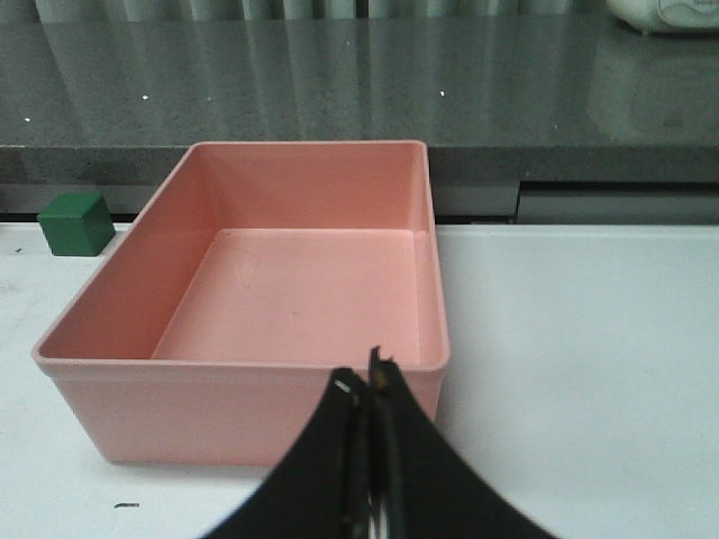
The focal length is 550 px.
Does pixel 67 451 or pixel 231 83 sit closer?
pixel 67 451

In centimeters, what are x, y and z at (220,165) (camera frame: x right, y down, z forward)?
(-14.1, -9.5, 57.7)

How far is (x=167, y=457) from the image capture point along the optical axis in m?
0.37

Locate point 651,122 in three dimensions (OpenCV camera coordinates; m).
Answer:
(0.319, -0.144, 0.603)

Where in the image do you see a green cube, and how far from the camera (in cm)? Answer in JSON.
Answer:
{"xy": [78, 222], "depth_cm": 56.6}

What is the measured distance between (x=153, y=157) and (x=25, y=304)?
191 mm

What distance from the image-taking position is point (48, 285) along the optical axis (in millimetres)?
549

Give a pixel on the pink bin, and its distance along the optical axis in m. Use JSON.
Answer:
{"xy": [242, 421], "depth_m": 0.340}

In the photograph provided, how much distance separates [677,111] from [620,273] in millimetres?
227

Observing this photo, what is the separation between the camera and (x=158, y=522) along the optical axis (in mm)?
341

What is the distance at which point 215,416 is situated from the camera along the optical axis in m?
0.34

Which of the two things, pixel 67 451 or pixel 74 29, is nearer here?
pixel 67 451

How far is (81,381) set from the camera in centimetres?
32.2

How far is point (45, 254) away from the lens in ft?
1.96

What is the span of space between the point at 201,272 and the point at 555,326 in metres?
0.34

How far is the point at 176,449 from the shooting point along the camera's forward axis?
36.2 centimetres

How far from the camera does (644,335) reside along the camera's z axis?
46.6 cm

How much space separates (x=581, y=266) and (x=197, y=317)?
370 mm

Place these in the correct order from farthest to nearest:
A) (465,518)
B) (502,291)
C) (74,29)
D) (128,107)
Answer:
1. (74,29)
2. (128,107)
3. (502,291)
4. (465,518)
